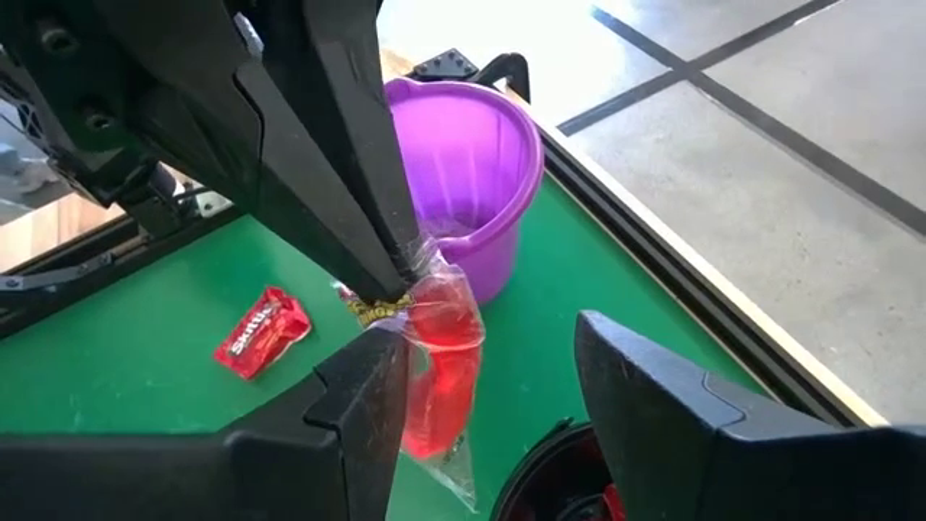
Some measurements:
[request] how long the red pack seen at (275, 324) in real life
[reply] 0.074 meters
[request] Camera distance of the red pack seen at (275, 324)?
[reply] 0.409 meters
